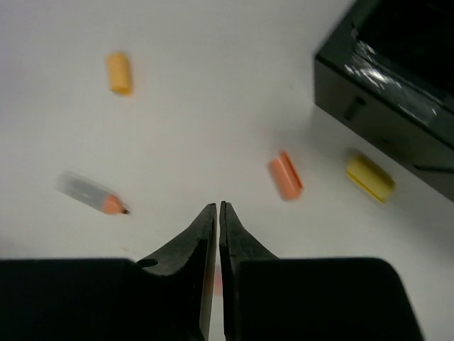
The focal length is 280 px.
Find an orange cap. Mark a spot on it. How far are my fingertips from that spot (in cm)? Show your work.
Where the fingertips would meet: at (218, 208), depth ≈ 14.9 cm
Orange cap: at (287, 180), depth ≈ 25.5 cm
Forward = object depth - fingertip depth = 25.5 - 14.9 = 10.6 cm
Right of the fingertips ≈ 5.9 cm
Down from the fingertips ≈ -1.2 cm
Total distance = sqrt(forward^2 + right^2 + down^2) = sqrt(10.6^2 + 5.9^2 + (-1.2)^2) = 12.2 cm
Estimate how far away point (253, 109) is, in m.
0.284
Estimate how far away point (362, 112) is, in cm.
18.0
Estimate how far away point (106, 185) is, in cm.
34.2
